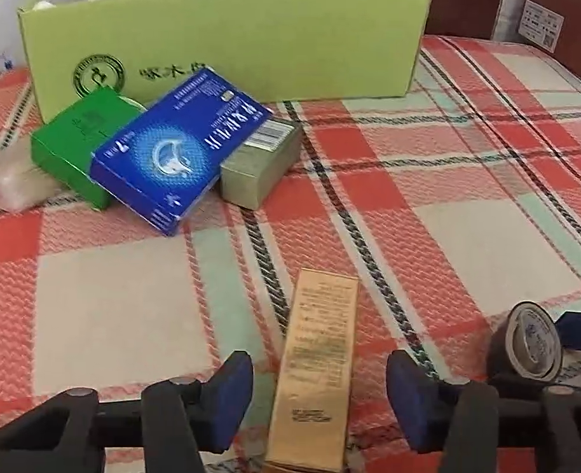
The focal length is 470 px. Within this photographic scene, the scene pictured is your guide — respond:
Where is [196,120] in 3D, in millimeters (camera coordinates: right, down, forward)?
(-53, -65, 256)

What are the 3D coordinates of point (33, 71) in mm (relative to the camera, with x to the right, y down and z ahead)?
(-167, -106, 261)

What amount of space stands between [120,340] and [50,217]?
0.094m

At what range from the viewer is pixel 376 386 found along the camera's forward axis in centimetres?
18.0

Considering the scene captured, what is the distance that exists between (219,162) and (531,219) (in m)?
0.192

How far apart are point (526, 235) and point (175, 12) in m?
0.252

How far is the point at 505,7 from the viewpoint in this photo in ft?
1.700

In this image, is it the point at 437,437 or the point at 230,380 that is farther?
the point at 230,380

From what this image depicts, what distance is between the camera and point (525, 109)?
37.6 centimetres

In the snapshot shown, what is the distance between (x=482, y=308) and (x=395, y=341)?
0.052m

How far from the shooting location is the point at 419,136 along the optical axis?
1.060ft

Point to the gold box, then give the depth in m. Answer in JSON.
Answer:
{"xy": [317, 375], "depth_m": 0.147}

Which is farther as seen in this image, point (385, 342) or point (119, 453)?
point (385, 342)

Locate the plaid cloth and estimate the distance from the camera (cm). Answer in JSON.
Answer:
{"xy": [485, 210], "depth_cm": 27.0}

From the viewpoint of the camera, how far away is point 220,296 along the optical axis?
0.207m

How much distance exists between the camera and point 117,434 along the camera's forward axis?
8.6 cm

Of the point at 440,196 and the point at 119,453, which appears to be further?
the point at 440,196

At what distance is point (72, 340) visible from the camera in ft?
0.606

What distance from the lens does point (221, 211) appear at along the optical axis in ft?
0.811
